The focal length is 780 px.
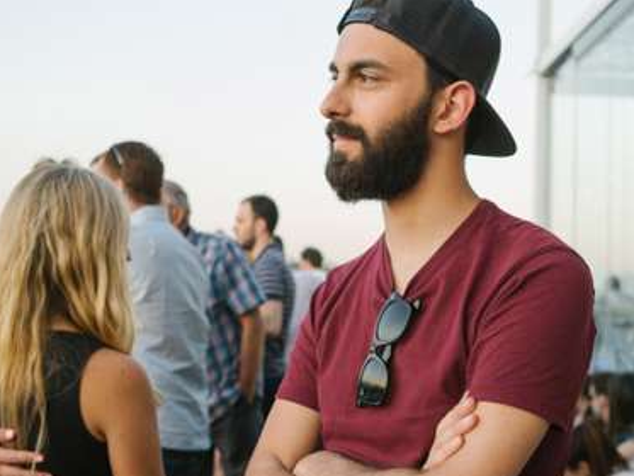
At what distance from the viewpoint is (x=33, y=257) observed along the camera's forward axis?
5.32 ft

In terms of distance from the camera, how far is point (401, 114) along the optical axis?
1.35 m

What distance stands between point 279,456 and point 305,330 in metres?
0.23

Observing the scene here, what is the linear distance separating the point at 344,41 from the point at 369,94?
12 centimetres

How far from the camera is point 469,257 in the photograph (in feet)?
4.22

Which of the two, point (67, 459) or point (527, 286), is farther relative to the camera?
point (67, 459)

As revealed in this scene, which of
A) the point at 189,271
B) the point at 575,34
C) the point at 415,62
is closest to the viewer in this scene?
the point at 415,62

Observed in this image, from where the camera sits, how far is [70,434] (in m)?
1.52

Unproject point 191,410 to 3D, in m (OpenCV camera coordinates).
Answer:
(-0.48, 0.66, 3.01)

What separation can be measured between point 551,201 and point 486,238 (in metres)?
7.92

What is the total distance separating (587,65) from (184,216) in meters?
4.90

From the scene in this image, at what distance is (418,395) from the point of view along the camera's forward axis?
1208 mm

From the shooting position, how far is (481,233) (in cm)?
131

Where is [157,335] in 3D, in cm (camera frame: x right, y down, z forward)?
(-60, 37, 298)

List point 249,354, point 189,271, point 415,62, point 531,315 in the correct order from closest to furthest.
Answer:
point 531,315 < point 415,62 < point 189,271 < point 249,354

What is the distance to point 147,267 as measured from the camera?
297 centimetres

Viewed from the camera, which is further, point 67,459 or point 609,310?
point 609,310

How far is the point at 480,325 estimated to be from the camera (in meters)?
1.19

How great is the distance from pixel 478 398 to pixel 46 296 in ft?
3.08

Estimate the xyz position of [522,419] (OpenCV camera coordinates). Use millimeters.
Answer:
(293, 257, 1095)

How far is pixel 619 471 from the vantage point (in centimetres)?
310

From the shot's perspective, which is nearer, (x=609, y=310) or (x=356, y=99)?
(x=356, y=99)

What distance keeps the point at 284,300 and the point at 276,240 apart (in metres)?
0.41
